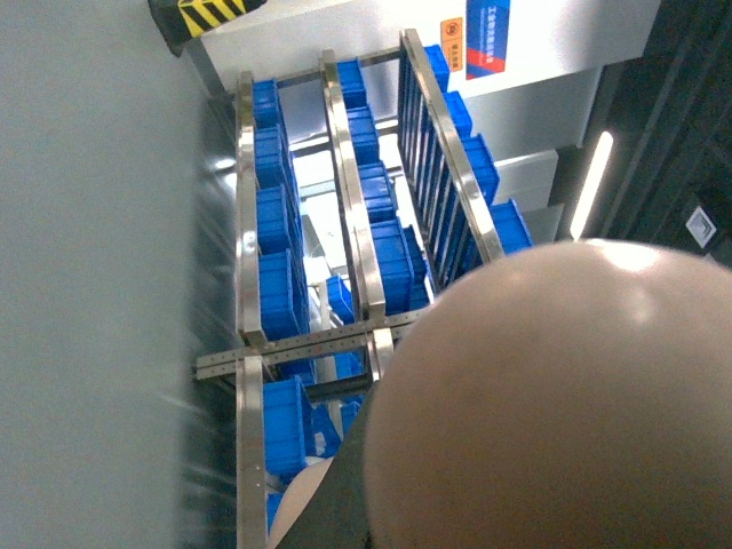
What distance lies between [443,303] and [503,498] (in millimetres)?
33

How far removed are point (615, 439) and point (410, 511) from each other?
31 mm

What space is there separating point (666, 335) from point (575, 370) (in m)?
0.013

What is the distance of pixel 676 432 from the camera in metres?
0.058

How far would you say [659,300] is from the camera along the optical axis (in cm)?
6.6

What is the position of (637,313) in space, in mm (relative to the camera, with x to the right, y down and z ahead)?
(37, 4, 66)

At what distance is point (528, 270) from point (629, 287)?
0.015 m

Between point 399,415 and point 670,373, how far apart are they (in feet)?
0.129

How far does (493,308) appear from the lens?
7.3 cm

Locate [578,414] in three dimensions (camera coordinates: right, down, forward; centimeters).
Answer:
(2.7, 1.8, 6.2)

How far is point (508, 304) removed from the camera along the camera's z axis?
0.072 metres

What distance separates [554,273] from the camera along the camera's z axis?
73mm

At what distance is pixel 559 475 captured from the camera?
6.0 cm

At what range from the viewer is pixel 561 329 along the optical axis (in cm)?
6.7

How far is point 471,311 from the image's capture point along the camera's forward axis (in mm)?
75

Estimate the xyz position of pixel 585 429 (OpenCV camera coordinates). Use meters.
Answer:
(0.028, 0.020, 0.061)

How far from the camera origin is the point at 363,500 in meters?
0.080
